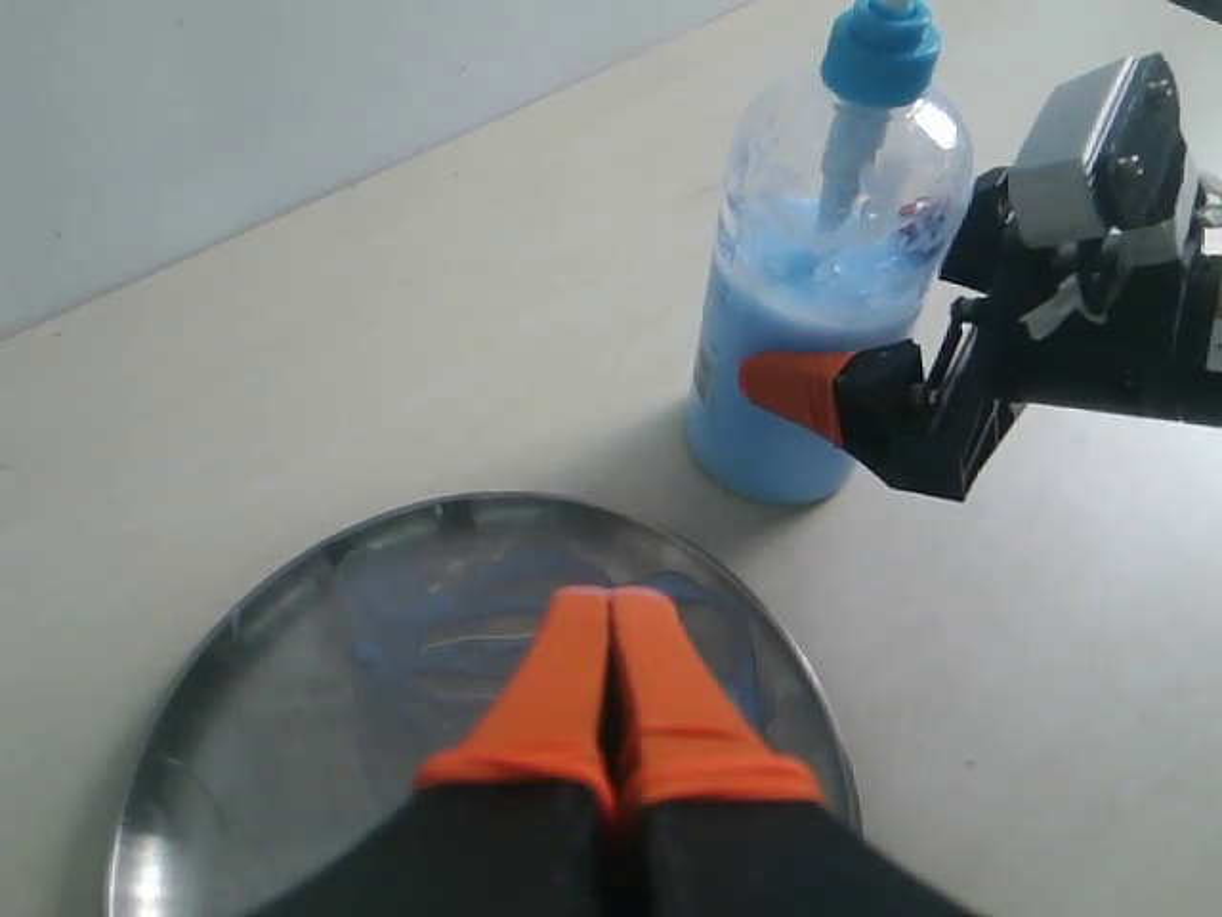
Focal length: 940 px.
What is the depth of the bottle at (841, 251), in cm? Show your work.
True size ≈ 7.7 cm
Edge pixels: (723, 201), (929, 288)
Apparent size = √((929 - 723)² + (288 - 201)²) = 224 px
Distance from the camera = focal length · true size / apparent size = 940 · 7.7 / 224 = 32.3 cm
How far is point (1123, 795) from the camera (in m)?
0.360
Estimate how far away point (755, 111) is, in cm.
32.6
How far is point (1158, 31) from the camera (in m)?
0.713
